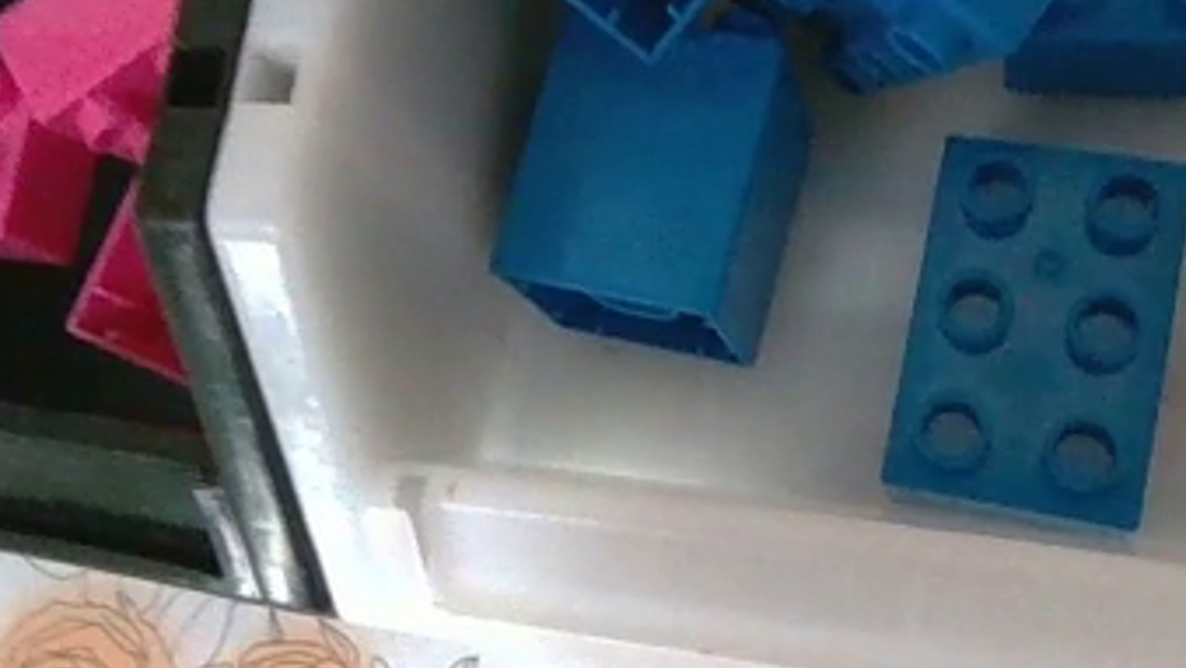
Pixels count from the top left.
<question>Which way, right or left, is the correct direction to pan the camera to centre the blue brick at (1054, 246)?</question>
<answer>Right</answer>
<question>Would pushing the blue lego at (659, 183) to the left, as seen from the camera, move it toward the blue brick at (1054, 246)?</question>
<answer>No</answer>
